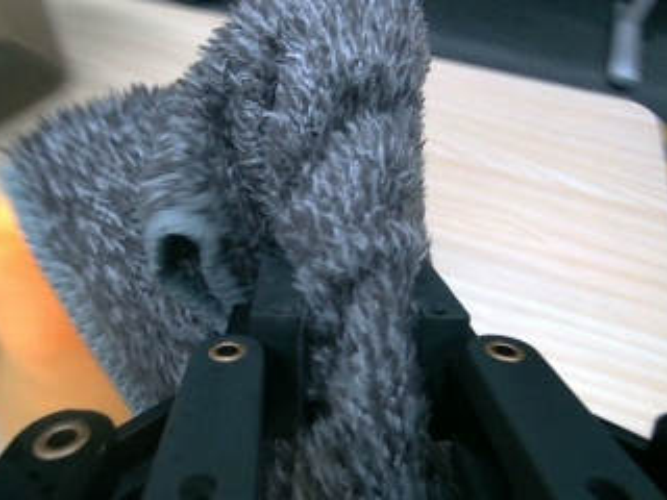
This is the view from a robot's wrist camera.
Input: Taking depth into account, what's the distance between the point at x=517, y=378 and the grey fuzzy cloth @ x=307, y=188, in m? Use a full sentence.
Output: The direct distance between the point at x=517, y=378 and the grey fuzzy cloth @ x=307, y=188 works out to 0.046 m.
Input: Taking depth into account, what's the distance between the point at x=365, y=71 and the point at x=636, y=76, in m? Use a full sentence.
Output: The direct distance between the point at x=365, y=71 and the point at x=636, y=76 works out to 1.825 m.
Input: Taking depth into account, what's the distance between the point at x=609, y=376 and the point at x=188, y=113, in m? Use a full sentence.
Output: The direct distance between the point at x=609, y=376 and the point at x=188, y=113 works out to 0.253 m.
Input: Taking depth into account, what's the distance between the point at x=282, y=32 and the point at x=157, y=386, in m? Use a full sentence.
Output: The direct distance between the point at x=282, y=32 and the point at x=157, y=386 works out to 0.078 m.
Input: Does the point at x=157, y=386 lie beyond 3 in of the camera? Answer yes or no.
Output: yes
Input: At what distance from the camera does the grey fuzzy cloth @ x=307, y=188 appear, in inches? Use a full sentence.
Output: The grey fuzzy cloth @ x=307, y=188 sits 3.3 in from the camera.
